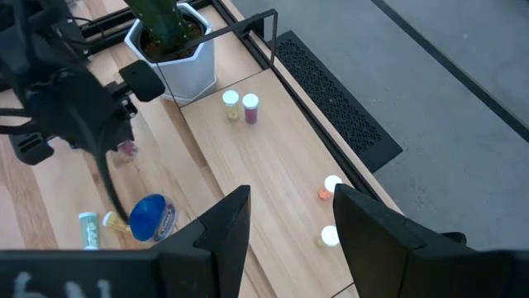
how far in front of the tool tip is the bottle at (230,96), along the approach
35.1 cm.
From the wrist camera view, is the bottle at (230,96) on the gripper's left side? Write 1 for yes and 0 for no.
1
